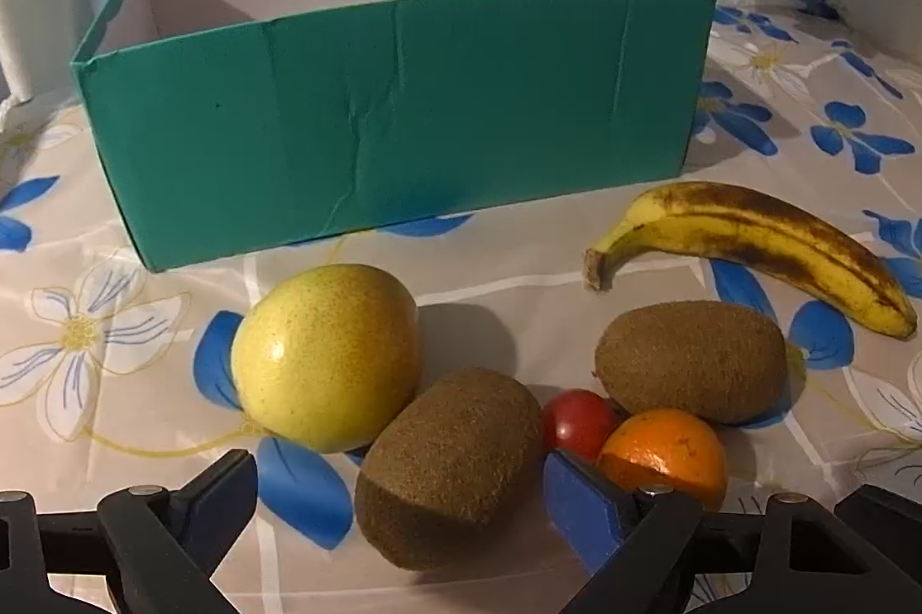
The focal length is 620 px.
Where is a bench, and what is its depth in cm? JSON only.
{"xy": [8, 343], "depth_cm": 25.1}
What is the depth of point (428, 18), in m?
0.218
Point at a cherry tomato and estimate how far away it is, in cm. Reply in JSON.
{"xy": [579, 421], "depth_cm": 18.8}
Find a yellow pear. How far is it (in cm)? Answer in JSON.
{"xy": [327, 355], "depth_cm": 17.6}
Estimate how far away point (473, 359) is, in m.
0.233
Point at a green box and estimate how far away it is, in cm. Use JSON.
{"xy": [397, 136], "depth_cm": 25.2}
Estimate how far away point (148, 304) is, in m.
0.263
